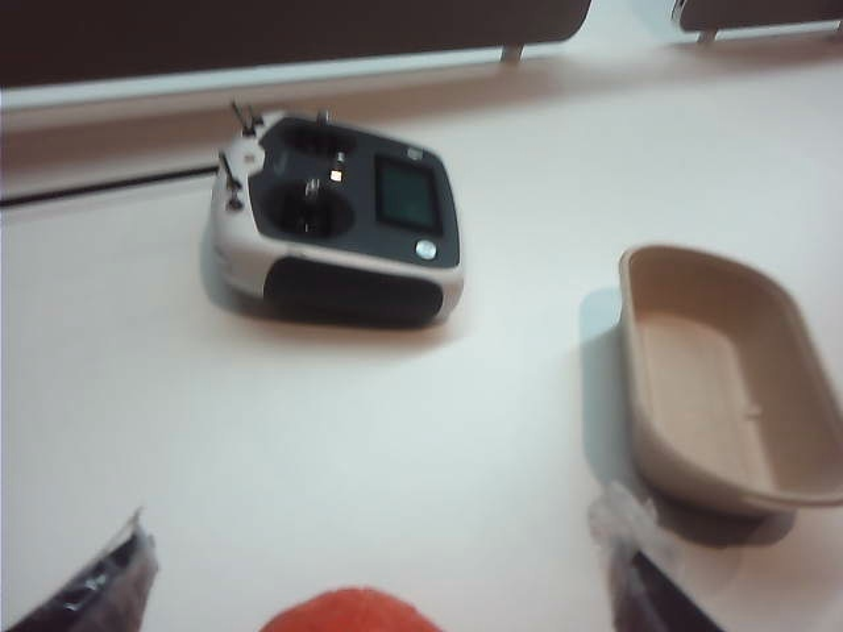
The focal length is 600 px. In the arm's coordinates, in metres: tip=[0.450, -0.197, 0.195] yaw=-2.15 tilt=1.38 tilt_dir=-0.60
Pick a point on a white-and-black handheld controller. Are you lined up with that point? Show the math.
White-and-black handheld controller: pixel (335, 216)
Where the gripper would land if lowered vertically: below the image
Error right in the image ≈ -0.040 m
Error up in the image ≈ 0.256 m
Image right, in the arm's axes = (cos(yaw), sin(yaw)) = (cos(-2.15), sin(-2.15)) = (-0.547, -0.837)
Image up, in the arm's axes = (-sin(yaw), cos(yaw)) = (0.837, -0.547)
Move = error right × image right + error up × image up = -0.040 × (-0.547, -0.837) + 0.256 × (0.837, -0.547) = (0.236, -0.107) m
Target = tip + move = (0.450, -0.197) + (0.236, -0.107) = (0.686, -0.304) m
Length of the move = √(0.236² + (-0.107)²) = 0.259 m
Lined up (within 0.02 m)? 0.259 ≥ 0.02, so no
